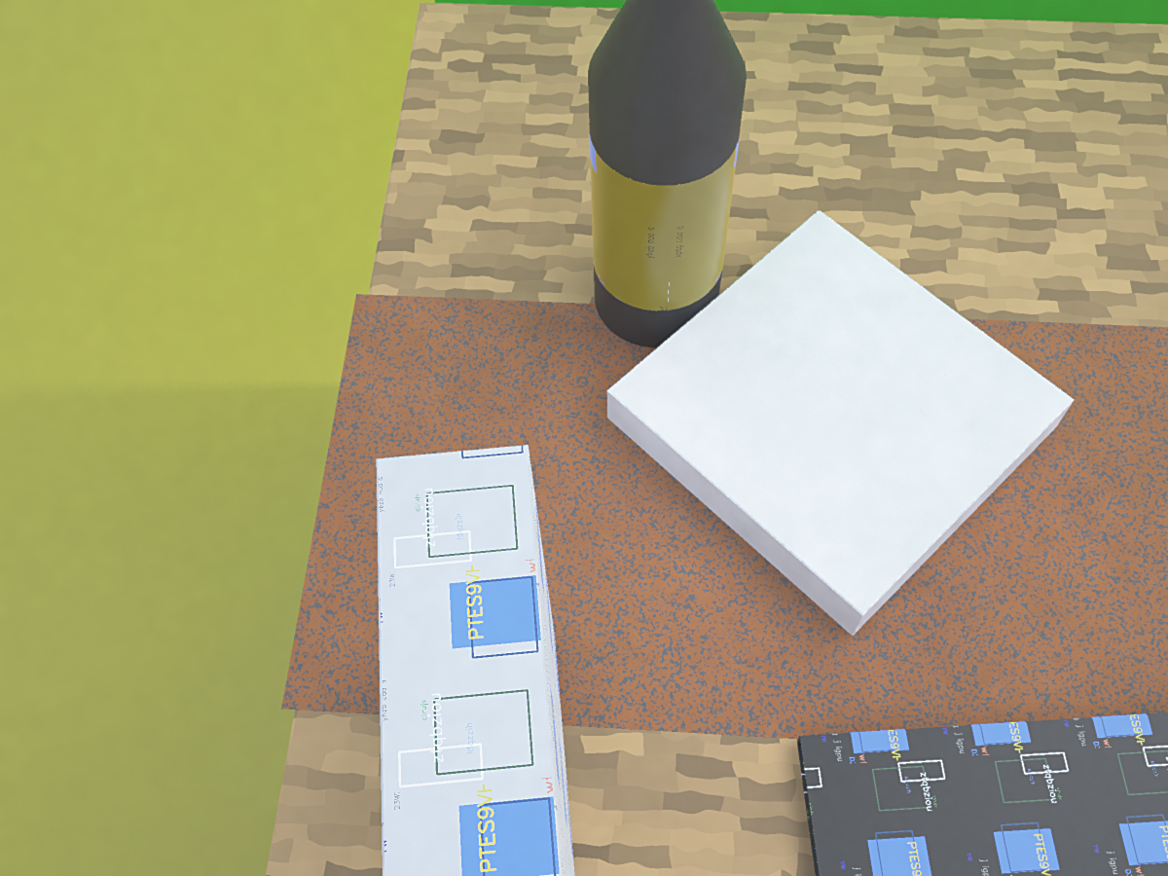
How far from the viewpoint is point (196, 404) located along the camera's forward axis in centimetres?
155.8

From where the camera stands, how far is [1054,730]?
0.619m

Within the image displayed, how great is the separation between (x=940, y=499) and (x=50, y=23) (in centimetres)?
169.9

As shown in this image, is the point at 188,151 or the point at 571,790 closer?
the point at 571,790

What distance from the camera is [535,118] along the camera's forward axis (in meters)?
0.830

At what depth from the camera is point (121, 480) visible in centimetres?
151.1

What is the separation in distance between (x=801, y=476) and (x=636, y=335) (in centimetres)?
13.7

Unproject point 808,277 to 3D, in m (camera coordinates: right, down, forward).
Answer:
(0.130, -0.093, 0.725)

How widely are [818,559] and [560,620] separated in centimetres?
14.0

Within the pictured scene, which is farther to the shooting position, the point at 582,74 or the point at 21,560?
the point at 21,560

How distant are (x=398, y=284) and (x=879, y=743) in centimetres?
38.9

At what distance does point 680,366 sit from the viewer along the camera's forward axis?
699 millimetres

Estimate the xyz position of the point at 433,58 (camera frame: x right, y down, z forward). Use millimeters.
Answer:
(-103, -261, 857)

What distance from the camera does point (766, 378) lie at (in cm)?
69.4

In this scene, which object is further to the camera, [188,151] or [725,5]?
[188,151]

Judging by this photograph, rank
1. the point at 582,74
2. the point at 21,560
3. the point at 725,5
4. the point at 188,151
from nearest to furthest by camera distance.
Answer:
the point at 582,74 < the point at 725,5 < the point at 21,560 < the point at 188,151

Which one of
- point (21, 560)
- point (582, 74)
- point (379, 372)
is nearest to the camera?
point (379, 372)

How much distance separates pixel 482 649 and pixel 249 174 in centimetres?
143.8

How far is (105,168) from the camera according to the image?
5.706ft

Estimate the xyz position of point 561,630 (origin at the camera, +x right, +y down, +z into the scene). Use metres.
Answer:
(-0.012, 0.102, 0.663)

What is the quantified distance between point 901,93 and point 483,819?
60.8 centimetres

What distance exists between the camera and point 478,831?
398 mm

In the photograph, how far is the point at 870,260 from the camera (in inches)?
28.73
